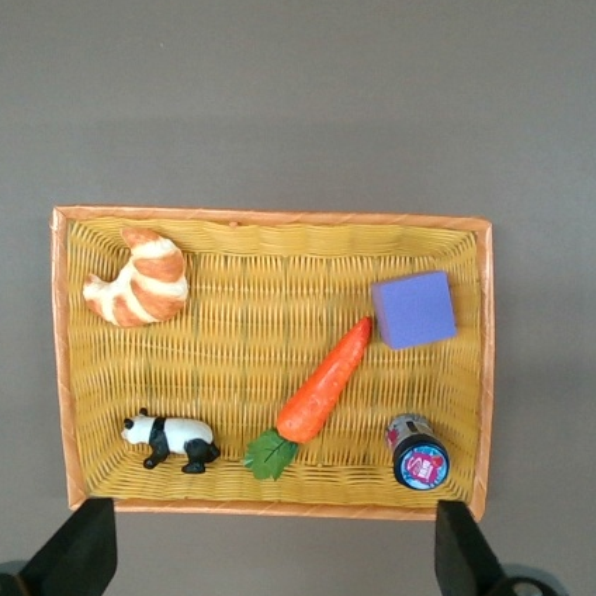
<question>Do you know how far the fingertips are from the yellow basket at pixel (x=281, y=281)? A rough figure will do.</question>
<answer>Around 0.40 m, I'd say.</answer>
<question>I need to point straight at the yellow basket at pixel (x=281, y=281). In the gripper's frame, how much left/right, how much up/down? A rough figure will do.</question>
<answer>It's 0.02 m left and 0.07 m up.</answer>
